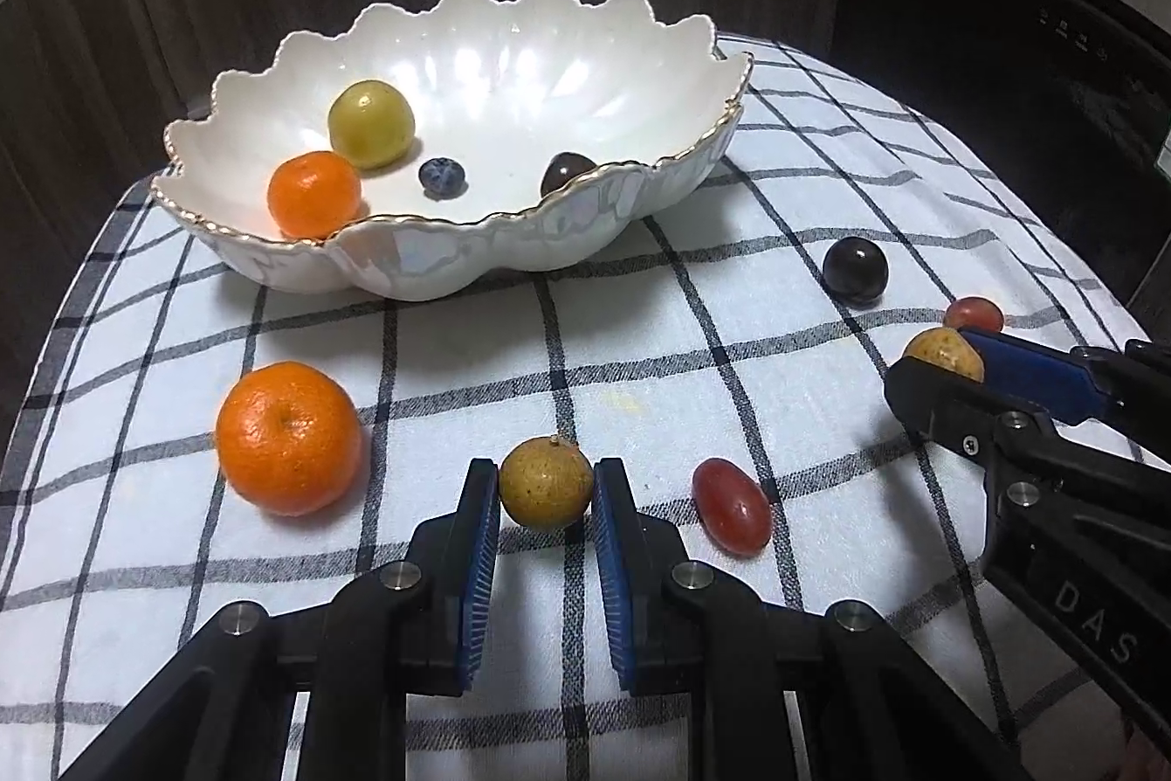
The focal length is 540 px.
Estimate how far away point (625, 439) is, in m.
0.164
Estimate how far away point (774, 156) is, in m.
0.265
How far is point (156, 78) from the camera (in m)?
0.550
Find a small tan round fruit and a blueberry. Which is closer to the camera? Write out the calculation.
Small tan round fruit: at (545, 483), depth ≈ 10.7 cm
Blueberry: at (443, 177), depth ≈ 23.8 cm
Comparison: 10.7 < 23.8
Answer: small tan round fruit
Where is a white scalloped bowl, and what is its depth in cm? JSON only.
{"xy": [569, 243], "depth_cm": 16.9}
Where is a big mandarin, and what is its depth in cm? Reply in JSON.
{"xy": [287, 439], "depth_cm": 13.5}
